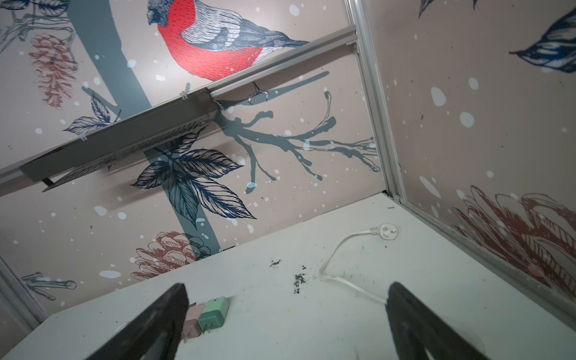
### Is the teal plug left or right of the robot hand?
Left

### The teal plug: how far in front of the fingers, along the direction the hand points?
~157 millimetres

